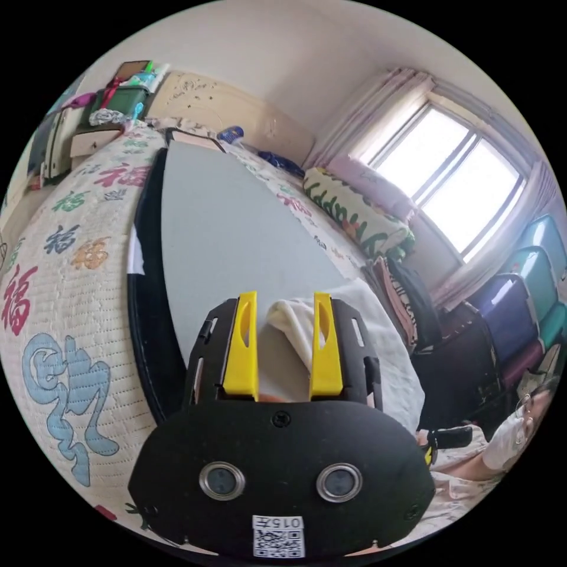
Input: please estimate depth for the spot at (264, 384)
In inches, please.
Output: 7.7
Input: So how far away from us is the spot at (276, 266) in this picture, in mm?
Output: 367
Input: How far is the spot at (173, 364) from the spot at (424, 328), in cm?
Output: 85.4
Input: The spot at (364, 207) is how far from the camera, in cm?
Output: 107.0
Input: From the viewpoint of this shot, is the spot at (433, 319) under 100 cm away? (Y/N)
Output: Y
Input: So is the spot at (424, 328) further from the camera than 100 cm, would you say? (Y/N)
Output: N
